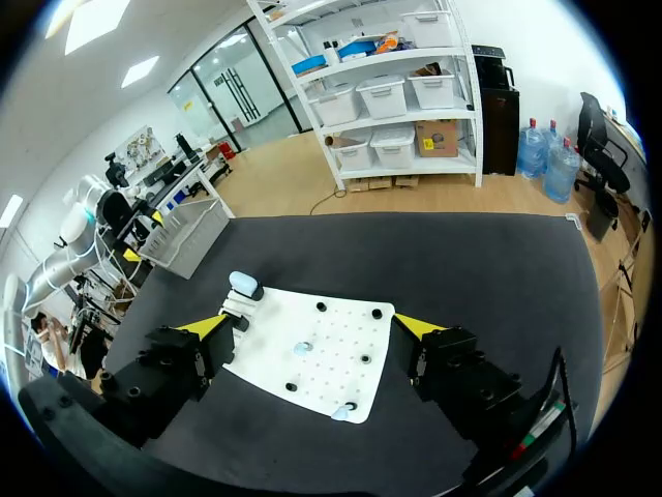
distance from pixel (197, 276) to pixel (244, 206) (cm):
200
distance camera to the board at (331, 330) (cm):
27
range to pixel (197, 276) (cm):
49
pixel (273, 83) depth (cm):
284
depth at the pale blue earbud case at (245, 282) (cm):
32
